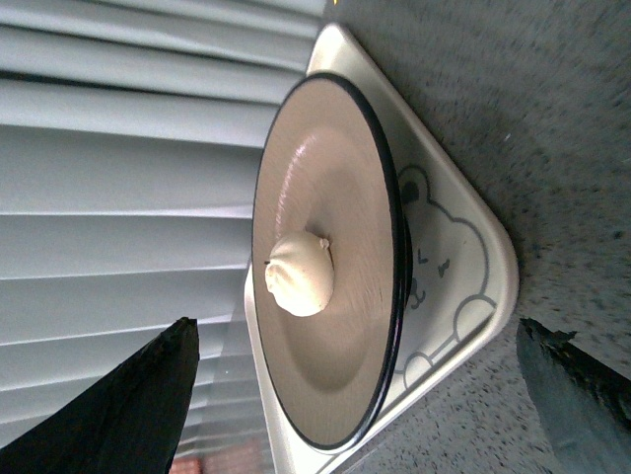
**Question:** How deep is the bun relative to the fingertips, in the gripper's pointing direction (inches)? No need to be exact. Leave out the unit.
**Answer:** 5

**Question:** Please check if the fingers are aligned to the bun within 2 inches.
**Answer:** no

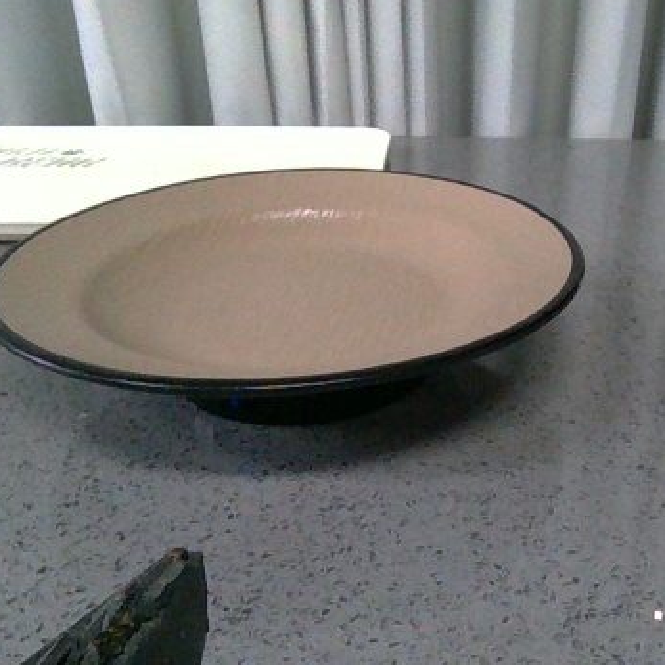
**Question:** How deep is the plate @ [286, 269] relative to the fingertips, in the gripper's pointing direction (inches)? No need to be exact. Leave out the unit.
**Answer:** 10

